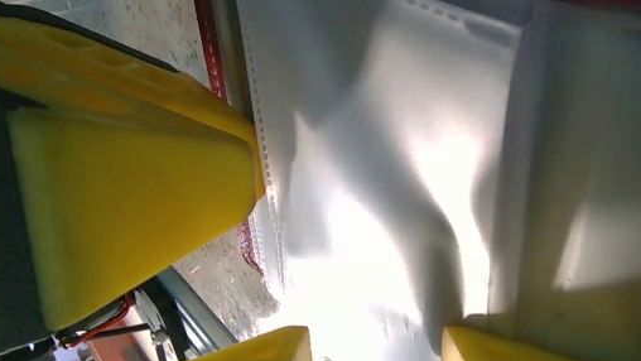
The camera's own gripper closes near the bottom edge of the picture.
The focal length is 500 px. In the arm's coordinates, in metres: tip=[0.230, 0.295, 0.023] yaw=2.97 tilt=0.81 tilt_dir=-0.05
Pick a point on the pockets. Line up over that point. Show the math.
Pockets: at (381, 135)
Going straight down, the gripper lands at: (408, 325)
Gap right in the picture ~ -0.006 m
Gap up in the picture ~ 0.041 m
Picture right, in the arm's axes = (cos(yaw), sin(yaw)) = (cos(2.97), sin(2.97)) = (-0.985, 0.171)
Picture up, in the arm's axes = (-sin(yaw), cos(yaw)) = (-0.171, -0.985)
Move = gap right * picture right + gap up * picture up = -0.006 * (-0.985, 0.171) + 0.041 * (-0.171, -0.985) = (-0.001, -0.041) m
Target = tip + move = (0.230, 0.295) + (-0.001, -0.041) = (0.229, 0.254) m
Length of the move = sqrt((-0.001)**2 + (-0.041)**2) = 0.041 m
Lined up before moving (within 0.02 m)? 0.041 >= 0.02, so no
